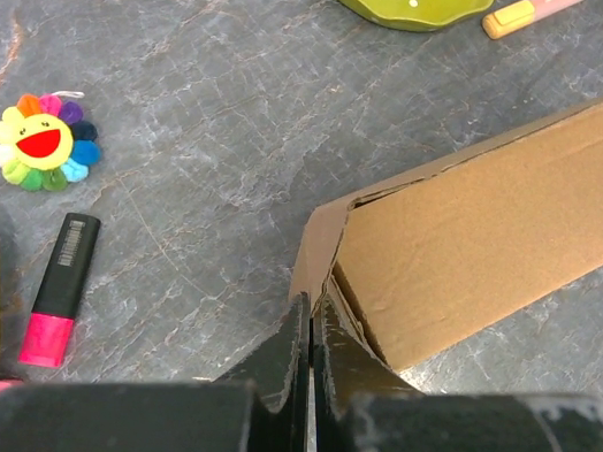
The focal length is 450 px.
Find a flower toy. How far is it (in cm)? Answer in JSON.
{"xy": [42, 142], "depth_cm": 31.8}
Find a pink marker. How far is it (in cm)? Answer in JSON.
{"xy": [59, 291], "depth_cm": 30.2}
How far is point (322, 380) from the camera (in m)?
0.083
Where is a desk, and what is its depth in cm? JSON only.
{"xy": [197, 74], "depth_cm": 36.5}
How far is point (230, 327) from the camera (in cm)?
32.8
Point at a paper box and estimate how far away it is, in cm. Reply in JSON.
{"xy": [496, 234], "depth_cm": 17.2}
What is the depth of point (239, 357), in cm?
32.5
